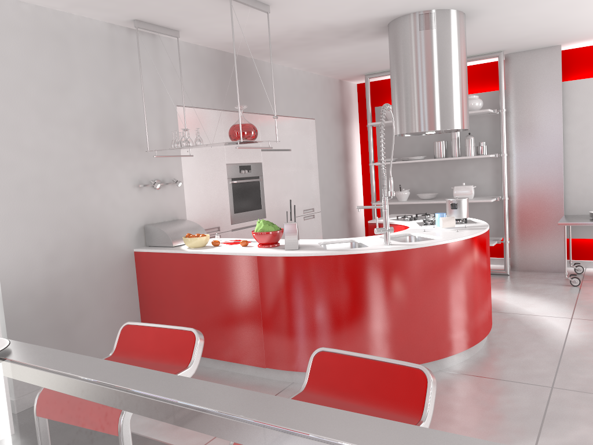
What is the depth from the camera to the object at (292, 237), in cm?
347.6
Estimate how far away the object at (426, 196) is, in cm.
659.5
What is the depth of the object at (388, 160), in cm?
661.4
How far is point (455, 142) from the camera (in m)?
6.093
